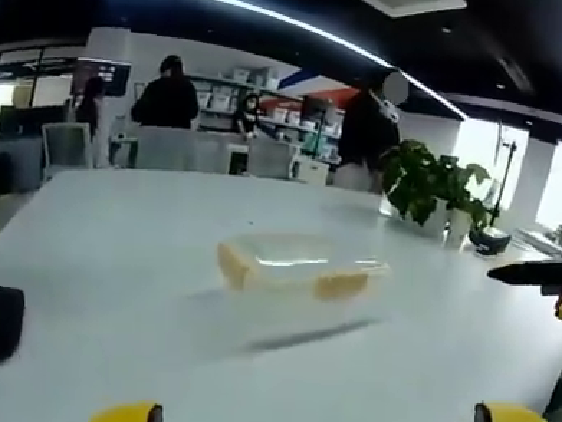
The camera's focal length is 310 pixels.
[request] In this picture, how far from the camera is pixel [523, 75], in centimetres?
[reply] 338.3 cm.
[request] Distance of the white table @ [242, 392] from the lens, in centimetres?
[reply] 20.2 cm.
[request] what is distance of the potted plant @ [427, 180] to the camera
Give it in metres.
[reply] 0.809 m.
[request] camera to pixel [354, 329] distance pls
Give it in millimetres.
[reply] 314 mm.
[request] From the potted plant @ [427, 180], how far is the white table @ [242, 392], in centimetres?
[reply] 79.4 cm.
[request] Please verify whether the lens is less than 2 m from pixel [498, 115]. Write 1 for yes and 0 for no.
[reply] 0
